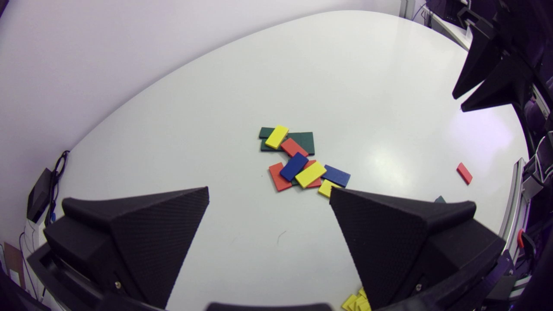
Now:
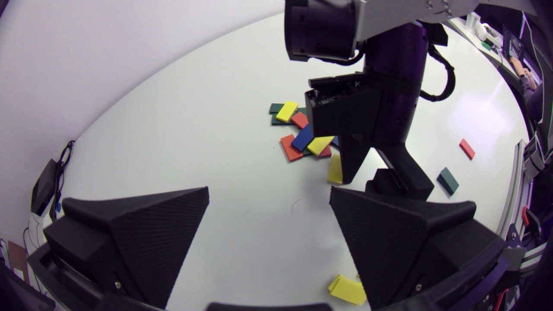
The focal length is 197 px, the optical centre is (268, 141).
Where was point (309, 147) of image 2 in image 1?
[297, 177]
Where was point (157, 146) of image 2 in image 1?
[147, 165]
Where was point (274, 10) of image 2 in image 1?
[271, 21]
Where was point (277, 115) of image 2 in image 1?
[267, 141]
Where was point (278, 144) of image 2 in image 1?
[266, 172]
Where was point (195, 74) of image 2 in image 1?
[187, 90]
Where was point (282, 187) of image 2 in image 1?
[269, 218]
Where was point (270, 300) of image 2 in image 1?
out of view
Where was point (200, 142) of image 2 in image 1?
[189, 165]
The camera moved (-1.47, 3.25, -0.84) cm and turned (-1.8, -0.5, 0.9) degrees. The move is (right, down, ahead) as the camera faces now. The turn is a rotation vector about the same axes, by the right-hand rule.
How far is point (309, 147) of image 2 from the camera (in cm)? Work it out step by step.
In image 1: (297, 177)
Lens distortion: small
Without the rotation = (297, 177) rotated by (1.8, 0.5, -0.9) degrees = (299, 170)
Parallax in y = 170 - 147 = 23 px
Pixels from centre = 170 - 141 = 29 px
Depth = (focal length * move down - pixels from centre * move ahead) / parallax = (197 * 3.25 - 29 * (-0.84)) / 23 = (640.25 - (-24.36)) / 23 = 664.61 / 23 = 28.9 cm
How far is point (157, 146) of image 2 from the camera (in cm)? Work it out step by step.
In image 1: (147, 165)
Lens distortion: too large to triangulate
Depth ≈ 35.0 cm
